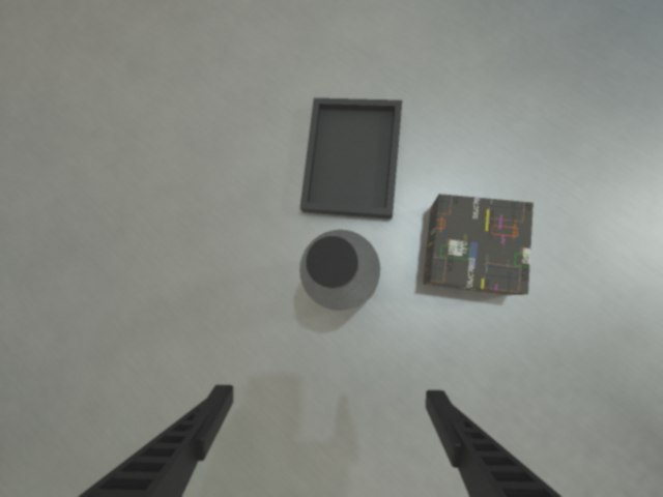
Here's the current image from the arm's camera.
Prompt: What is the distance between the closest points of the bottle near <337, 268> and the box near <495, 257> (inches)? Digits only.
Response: 1.7

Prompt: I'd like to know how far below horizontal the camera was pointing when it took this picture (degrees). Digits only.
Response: 79

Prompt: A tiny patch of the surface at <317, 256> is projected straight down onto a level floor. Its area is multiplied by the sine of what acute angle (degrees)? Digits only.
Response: 90

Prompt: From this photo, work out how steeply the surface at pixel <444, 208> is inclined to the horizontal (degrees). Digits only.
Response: 0

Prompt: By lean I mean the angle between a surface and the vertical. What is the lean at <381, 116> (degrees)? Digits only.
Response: 88

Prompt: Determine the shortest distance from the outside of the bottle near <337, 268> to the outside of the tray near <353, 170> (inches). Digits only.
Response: 1.5

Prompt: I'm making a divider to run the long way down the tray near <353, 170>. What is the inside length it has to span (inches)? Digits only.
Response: 4.3

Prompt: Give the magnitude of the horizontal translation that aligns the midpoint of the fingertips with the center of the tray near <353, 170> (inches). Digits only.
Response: 7.3

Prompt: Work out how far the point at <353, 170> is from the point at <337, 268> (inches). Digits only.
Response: 7.4

